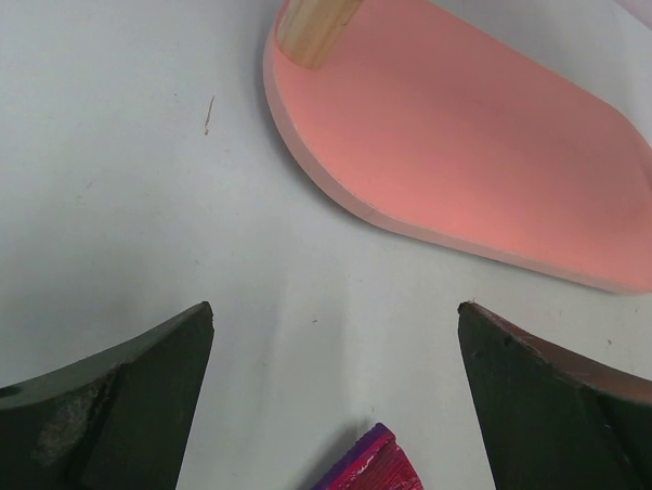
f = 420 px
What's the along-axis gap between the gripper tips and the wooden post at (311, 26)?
5.5 inches
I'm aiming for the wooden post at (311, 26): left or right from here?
Left
